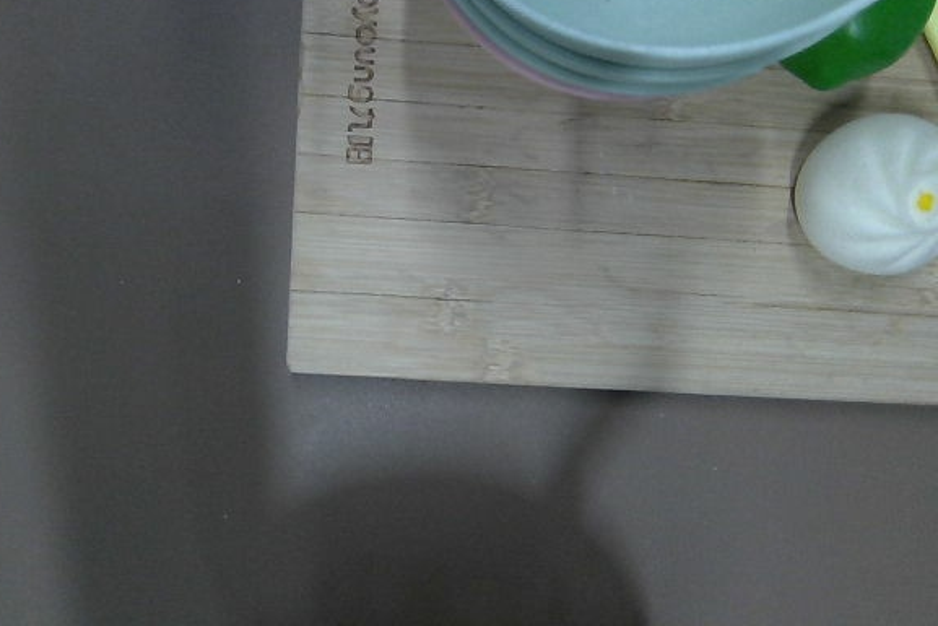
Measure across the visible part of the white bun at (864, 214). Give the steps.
True size ≈ 5.8 cm
Edges: (864, 116), (864, 273)
Size in pixels = 273 − 116 = 157 px
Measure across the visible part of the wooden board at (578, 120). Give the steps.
True size ≈ 20.6 cm
Edges: (297, 107), (825, 133)
Size in pixels = √((825 − 297)² + (133 − 107)²) = 529 px
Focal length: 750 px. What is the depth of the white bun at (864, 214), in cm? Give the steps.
Distance = focal length × true size / size in pixels = 750 × 5.8 / 157 = 27.7 cm
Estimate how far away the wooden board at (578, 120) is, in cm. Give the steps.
Distance = focal length × true size / size in pixels = 750 × 20.6 / 529 = 29.2 cm
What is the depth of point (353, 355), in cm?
29.8
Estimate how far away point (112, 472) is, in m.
0.317
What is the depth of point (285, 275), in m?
0.309
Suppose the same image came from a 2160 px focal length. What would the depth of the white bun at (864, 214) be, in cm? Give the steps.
Distance = focal length × true size / size in pixels = 2160 × 5.8 / 157 = 79.8 cm
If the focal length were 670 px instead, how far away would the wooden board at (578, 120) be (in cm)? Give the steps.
Distance = focal length × true size / size in pixels = 670 × 20.6 / 529 = 26.1 cm
